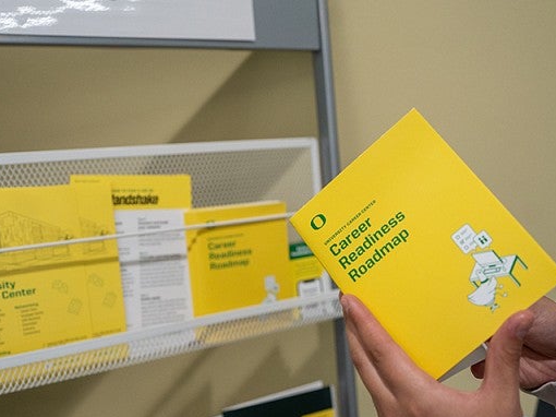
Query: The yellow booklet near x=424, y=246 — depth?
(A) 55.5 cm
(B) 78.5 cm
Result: B
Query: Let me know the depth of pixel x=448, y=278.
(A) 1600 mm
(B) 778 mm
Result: B
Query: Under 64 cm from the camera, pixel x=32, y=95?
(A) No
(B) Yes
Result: A
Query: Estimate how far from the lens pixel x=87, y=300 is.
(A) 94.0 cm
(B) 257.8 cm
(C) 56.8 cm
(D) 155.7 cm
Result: A
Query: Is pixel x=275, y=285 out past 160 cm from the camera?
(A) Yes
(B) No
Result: B
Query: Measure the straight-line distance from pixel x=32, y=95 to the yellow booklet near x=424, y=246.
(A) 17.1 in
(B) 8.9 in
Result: A
